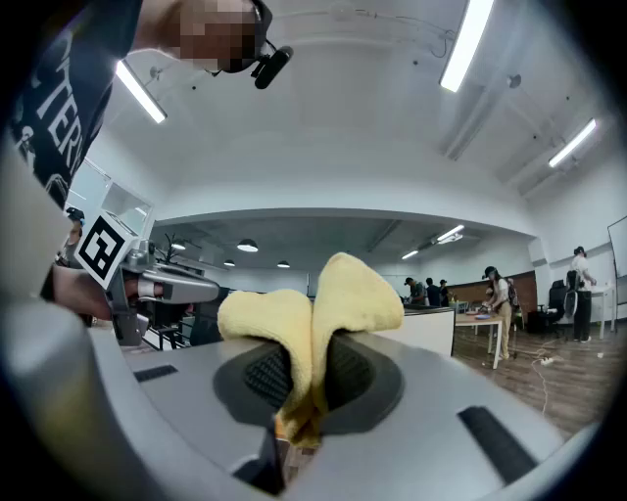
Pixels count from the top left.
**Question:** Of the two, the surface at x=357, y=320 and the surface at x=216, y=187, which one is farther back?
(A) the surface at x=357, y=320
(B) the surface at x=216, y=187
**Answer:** B

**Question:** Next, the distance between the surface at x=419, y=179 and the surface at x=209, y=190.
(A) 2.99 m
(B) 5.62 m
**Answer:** A

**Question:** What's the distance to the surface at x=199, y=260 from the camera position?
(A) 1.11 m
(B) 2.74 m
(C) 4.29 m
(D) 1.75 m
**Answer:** C

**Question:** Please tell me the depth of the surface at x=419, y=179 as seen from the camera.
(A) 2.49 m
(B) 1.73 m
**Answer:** B

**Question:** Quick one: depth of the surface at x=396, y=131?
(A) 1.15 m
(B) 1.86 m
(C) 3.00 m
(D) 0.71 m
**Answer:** B

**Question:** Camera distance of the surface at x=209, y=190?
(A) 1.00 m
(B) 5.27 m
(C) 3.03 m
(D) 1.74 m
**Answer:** D

